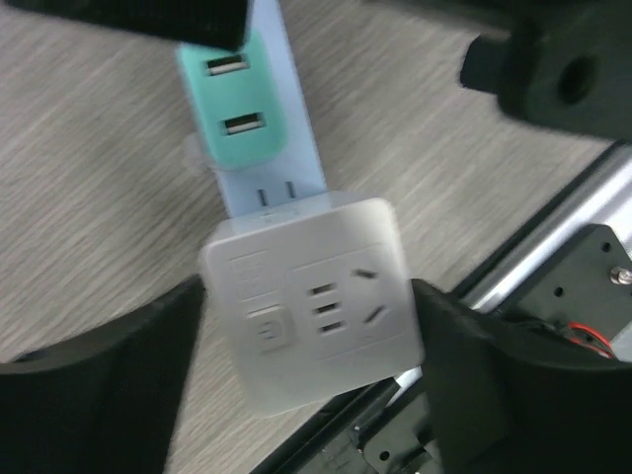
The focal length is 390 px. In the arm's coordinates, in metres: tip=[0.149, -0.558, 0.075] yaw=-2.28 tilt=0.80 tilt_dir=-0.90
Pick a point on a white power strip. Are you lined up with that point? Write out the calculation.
White power strip: at (306, 276)
Spot straight below the gripper: (308, 286)
Offset right in the picture ≈ -0.007 m
Offset up in the picture ≈ 0.010 m
Picture right, in the arm's axes = (cos(yaw), sin(yaw)) = (cos(-2.28), sin(-2.28)) = (-0.651, -0.759)
Picture up, in the arm's axes = (-sin(yaw), cos(yaw)) = (0.759, -0.651)
Move = offset right × picture right + offset up × picture up = -0.007 × (-0.651, -0.759) + 0.010 × (0.759, -0.651) = (0.012, -0.001) m
Target = tip + move = (0.149, -0.558) + (0.012, -0.001) = (0.161, -0.559) m
Length of the move = √(0.012² + (-0.001)²) = 0.012 m
Lined up (within 0.02 m)? 0.012 < 0.02, so yes
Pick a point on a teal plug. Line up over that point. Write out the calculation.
Teal plug: at (238, 113)
Spot straight below the gripper: (308, 286)
Offset right in the picture ≈ -0.026 m
Offset up in the picture ≈ 0.059 m
Picture right, in the arm's axes = (cos(yaw), sin(yaw)) = (cos(-2.28), sin(-2.28)) = (-0.651, -0.759)
Picture up, in the arm's axes = (-sin(yaw), cos(yaw)) = (0.759, -0.651)
Move = offset right × picture right + offset up × picture up = -0.026 × (-0.651, -0.759) + 0.059 × (0.759, -0.651) = (0.062, -0.019) m
Target = tip + move = (0.149, -0.558) + (0.062, -0.019) = (0.211, -0.577) m
Length of the move = √(0.062² + (-0.019)²) = 0.065 m
Already lined up (within 0.02 m)? 0.065 ≥ 0.02, so no
